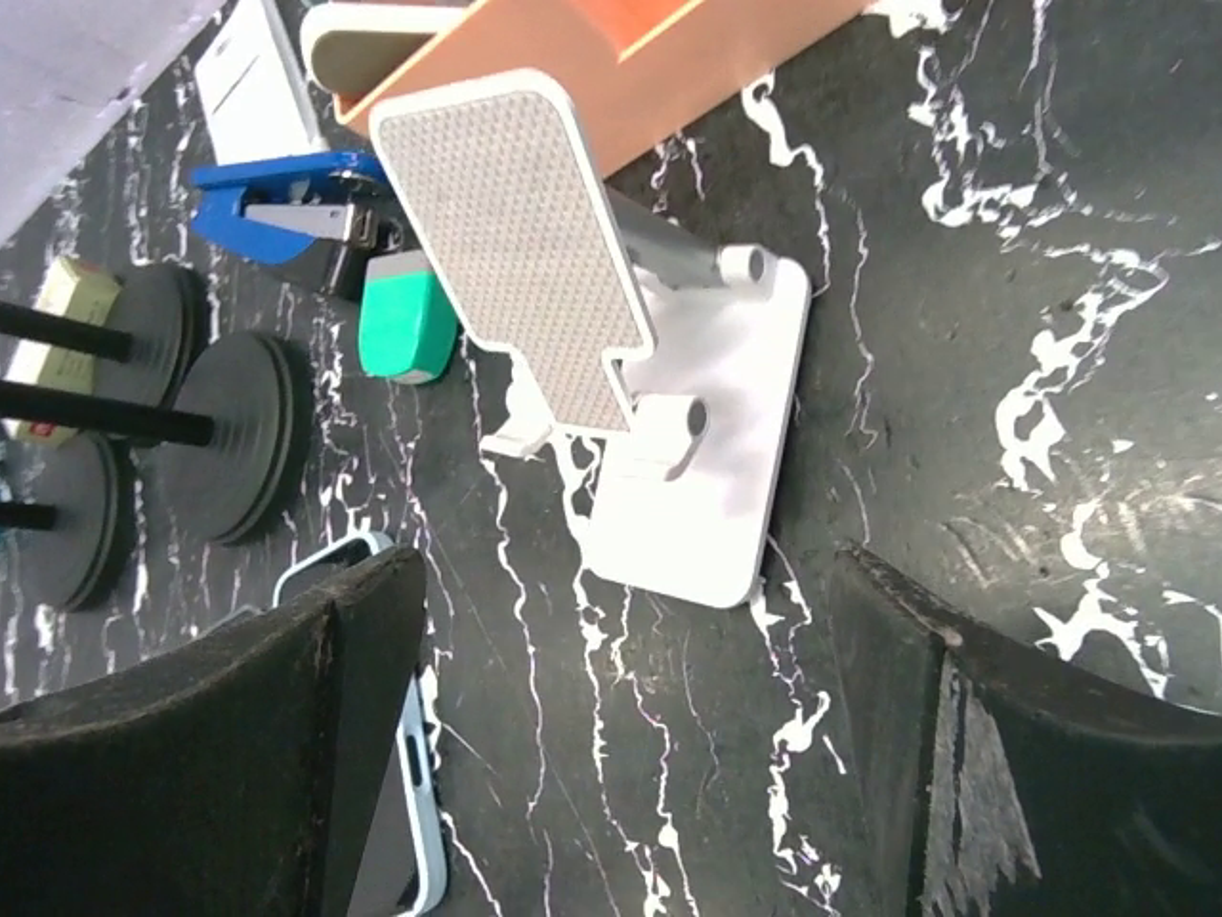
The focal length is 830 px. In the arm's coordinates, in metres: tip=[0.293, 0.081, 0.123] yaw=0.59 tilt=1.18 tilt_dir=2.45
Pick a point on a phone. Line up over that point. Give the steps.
Phone: pixel (403, 858)
Where the gripper would land: (856, 594)
Offset right in the image ≈ -0.177 m
Offset up in the image ≈ -0.091 m
Image right, in the arm's axes = (cos(yaw), sin(yaw)) = (cos(0.59), sin(0.59)) = (0.831, 0.556)
Image up, in the arm's axes = (-sin(yaw), cos(yaw)) = (-0.556, 0.831)
Move = offset right * image right + offset up * image up = -0.177 * (0.831, 0.556) + (-0.091) * (-0.556, 0.831) = (-0.096, -0.174) m
Target = tip + move = (0.293, 0.081) + (-0.096, -0.174) = (0.197, -0.093) m
Distance to move = sqrt((-0.096)^2 + (-0.174)^2) = 0.199 m
Lined up before moving (within 0.02 m)? 0.199 >= 0.02, so no
